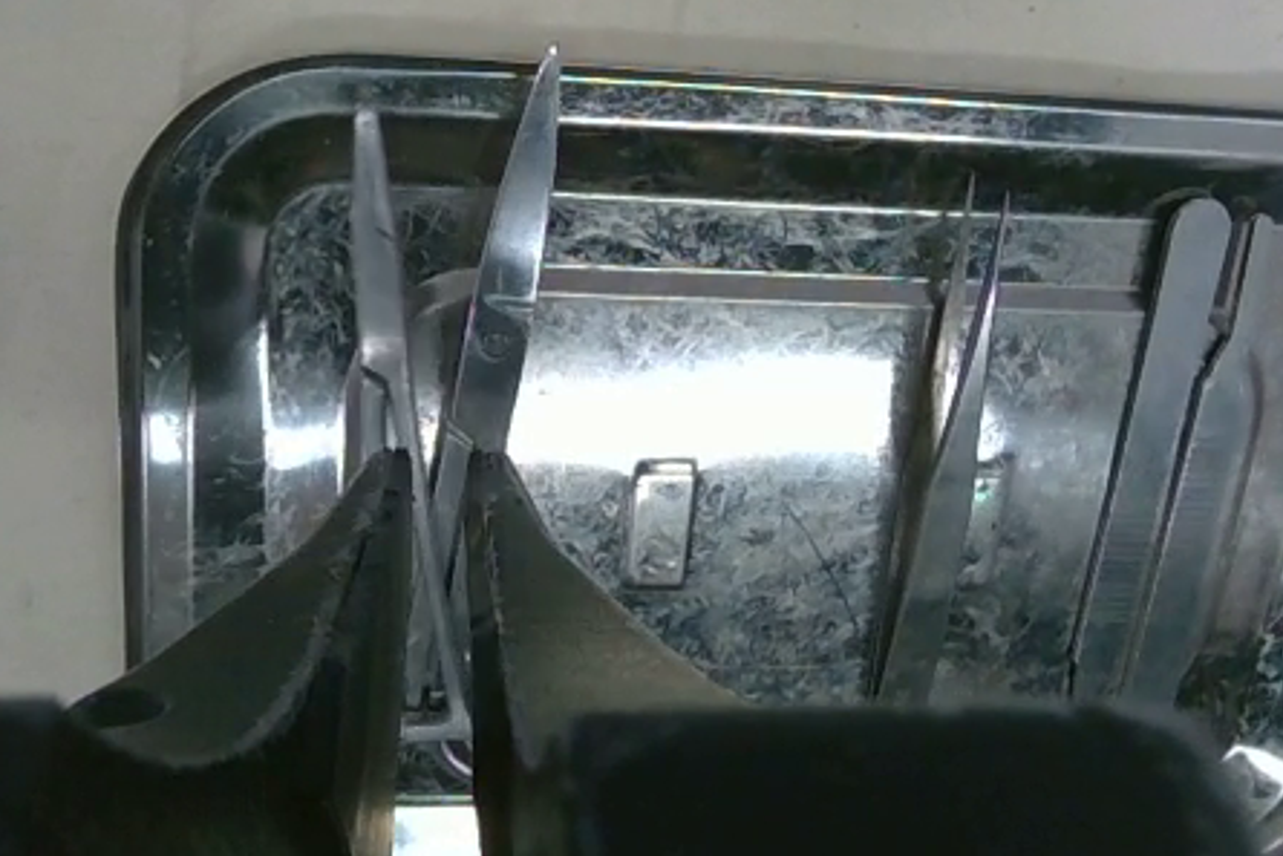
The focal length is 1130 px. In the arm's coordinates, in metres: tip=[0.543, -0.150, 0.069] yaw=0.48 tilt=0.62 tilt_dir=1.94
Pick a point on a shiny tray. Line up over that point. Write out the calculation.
Shiny tray: at (753, 237)
Going straight down, the gripper lands at: (434, 371)
Error right in the image ≈ 0.055 m
Error up in the image ≈ 0.021 m
Image right, in the arm's axes = (cos(yaw), sin(yaw)) = (cos(0.48), sin(0.48)) = (0.887, 0.462)
Image up, in the arm's axes = (-sin(yaw), cos(yaw)) = (-0.462, 0.887)
Move = error right · image right + error up · image up = 0.055 · (0.887, 0.462) + 0.021 · (-0.462, 0.887) = (0.039, 0.044) m
New position = tip + move = (0.543, -0.150) + (0.039, 0.044) = (0.582, -0.106) m
Distance to move = √(0.039² + 0.044²) = 0.059 m
Lined up already (within 0.02 m)? 0.059 ≥ 0.02, so no
